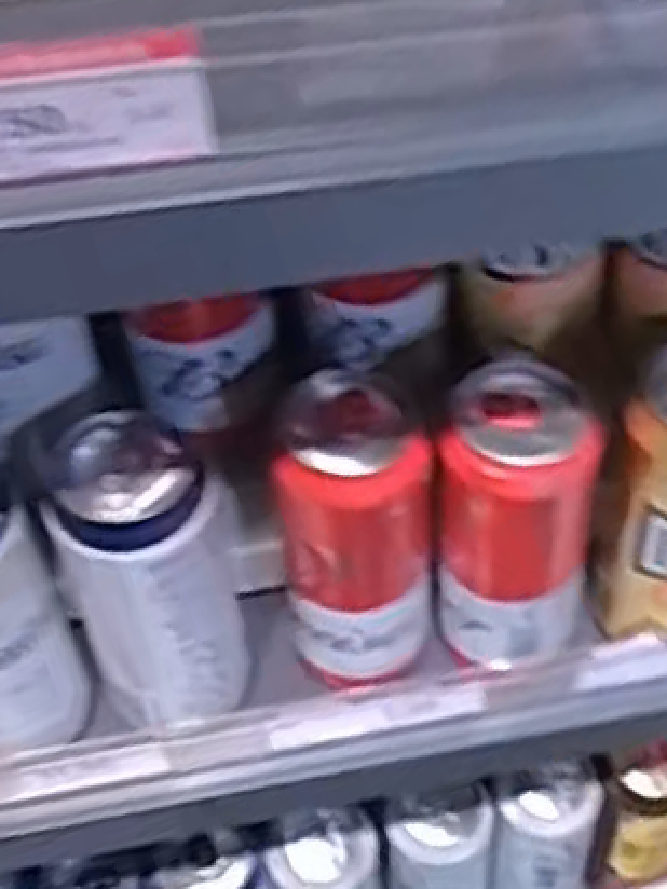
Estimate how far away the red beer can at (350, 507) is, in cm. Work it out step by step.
Endpoints: (352, 370), (350, 686)
Actual size ≈ 13.8 cm
Size in pixels = √((352 - 350)² + (686 - 370)²) = 316 px
Focal length ≈ 1400 px
Distance = focal length · actual size / size in pixels = 1400 · 13.8 / 316 = 61.1 cm
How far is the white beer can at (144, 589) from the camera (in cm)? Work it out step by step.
Endpoints: (109, 410), (187, 723)
Actual size ≈ 13.7 cm
Size in pixels = √((187 - 109)² + (723 - 410)²) = 323 px
Distance = focal length · actual size / size in pixels = 1400 · 13.7 / 323 = 59.4 cm
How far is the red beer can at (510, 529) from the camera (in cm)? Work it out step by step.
Endpoints: (529, 355), (484, 667)
Actual size ≈ 13.8 cm
Size in pixels = √((529 - 484)² + (667 - 355)²) = 315 px
Distance = focal length · actual size / size in pixels = 1400 · 13.8 / 315 = 61.3 cm
